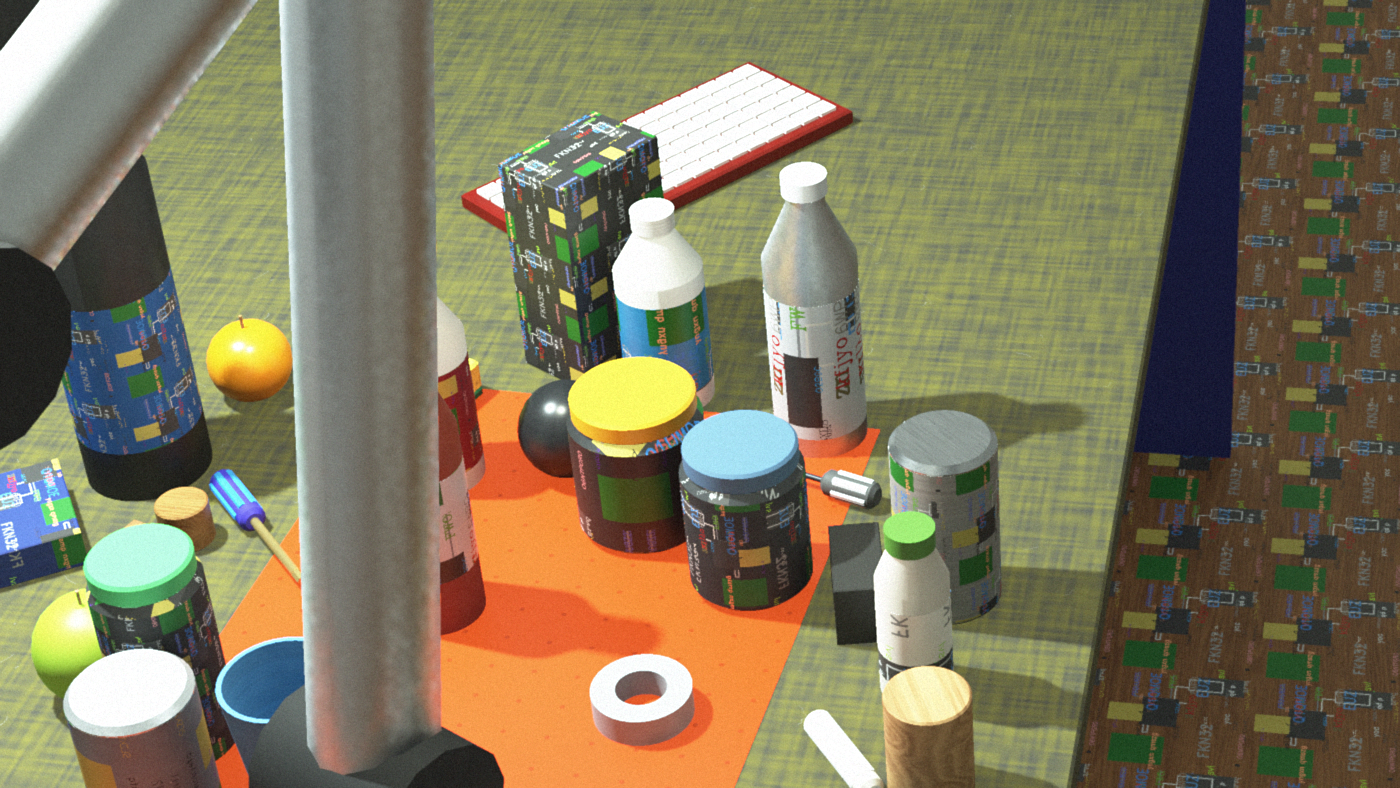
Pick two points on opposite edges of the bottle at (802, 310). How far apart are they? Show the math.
Physical size ≈ 6.2 cm
Edges: (765, 313), (859, 306)
Size in the image = √((859 − 765)² + (313 − 306)²) = 94 px
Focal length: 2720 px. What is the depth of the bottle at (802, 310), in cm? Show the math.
Distance = focal length × physical size / size in the image = 2720 × 6.2 / 94 = 179.4 cm
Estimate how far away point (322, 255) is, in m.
1.286
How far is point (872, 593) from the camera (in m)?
1.653
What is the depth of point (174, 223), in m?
2.178
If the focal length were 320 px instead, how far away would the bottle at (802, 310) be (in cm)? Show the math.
Distance = focal length × physical size / size in the image = 320 × 6.2 / 94 = 21.1 cm
